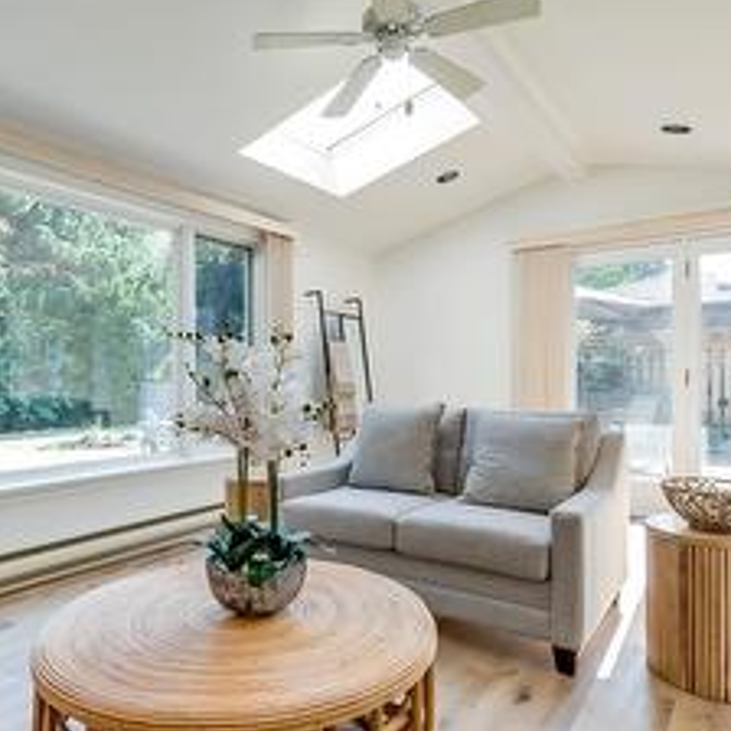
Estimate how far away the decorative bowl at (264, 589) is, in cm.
178.1
